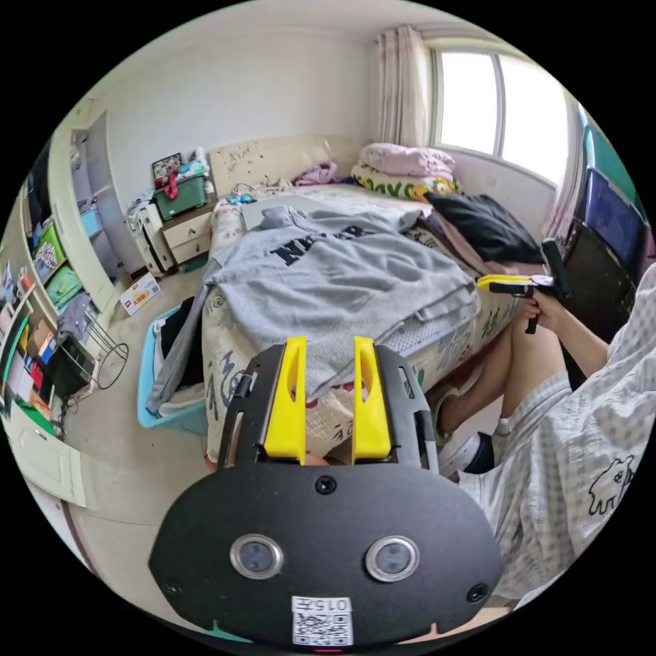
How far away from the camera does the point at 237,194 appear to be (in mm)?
1338

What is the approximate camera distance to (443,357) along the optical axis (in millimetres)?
377

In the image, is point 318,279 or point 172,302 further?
point 172,302

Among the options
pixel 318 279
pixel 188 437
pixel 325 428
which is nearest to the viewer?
pixel 325 428

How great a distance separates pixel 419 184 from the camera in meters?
1.111

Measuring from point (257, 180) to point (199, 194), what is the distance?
25.73 inches

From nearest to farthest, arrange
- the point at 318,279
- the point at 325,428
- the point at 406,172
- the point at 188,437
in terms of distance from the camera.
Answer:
the point at 325,428 → the point at 318,279 → the point at 188,437 → the point at 406,172

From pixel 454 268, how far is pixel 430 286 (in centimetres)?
13.1

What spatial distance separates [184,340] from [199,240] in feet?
4.805

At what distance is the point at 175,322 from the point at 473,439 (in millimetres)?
1097

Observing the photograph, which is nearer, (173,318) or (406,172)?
(173,318)

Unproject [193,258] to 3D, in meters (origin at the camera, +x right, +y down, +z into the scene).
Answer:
(-1.361, -0.736, 1.499)

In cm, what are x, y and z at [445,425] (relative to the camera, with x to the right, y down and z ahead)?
(42.5, 34.3, 59.5)

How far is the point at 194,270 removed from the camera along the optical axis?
155.9 centimetres

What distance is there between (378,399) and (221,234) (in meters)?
1.085

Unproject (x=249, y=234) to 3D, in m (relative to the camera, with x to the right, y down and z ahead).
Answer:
(-0.308, -0.368, 0.618)

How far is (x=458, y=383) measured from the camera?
721 millimetres

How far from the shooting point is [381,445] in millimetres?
62

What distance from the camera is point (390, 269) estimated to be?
0.405m

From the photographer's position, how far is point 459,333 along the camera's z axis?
0.383 meters

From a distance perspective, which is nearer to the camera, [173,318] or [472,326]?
[472,326]

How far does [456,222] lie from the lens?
480mm

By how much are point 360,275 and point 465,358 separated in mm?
417
